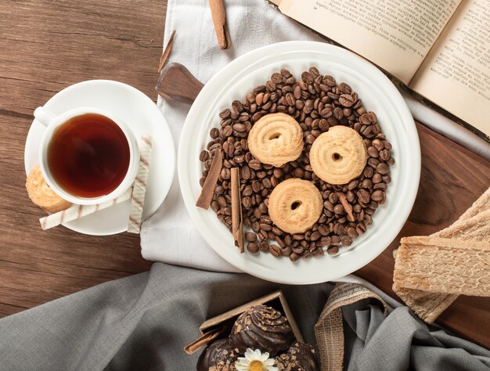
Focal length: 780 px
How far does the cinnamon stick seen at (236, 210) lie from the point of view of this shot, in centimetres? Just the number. 77.9
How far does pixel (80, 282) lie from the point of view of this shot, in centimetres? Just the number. 87.4
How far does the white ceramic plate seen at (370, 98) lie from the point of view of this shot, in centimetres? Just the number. 77.3
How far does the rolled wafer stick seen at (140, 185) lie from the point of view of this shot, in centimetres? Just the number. 77.3
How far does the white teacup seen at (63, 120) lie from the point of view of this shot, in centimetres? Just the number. 74.9
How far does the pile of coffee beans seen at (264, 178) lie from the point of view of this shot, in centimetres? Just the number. 78.6
